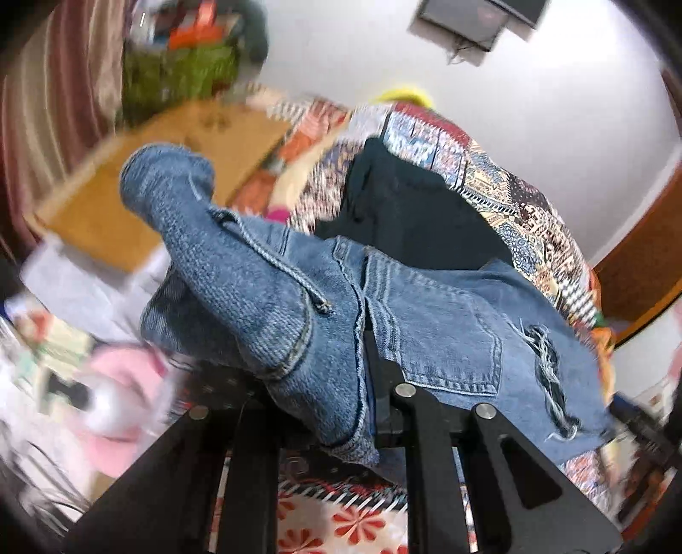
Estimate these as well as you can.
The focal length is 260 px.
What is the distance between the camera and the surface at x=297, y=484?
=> Close to 6.2 in.
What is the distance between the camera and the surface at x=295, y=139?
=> Close to 25.9 in.
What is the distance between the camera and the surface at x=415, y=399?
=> Close to 2.8 in.
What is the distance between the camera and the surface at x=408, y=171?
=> Close to 18.3 in.
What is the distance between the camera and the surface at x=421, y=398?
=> Close to 2.8 in.
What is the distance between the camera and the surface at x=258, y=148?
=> Close to 18.2 in.
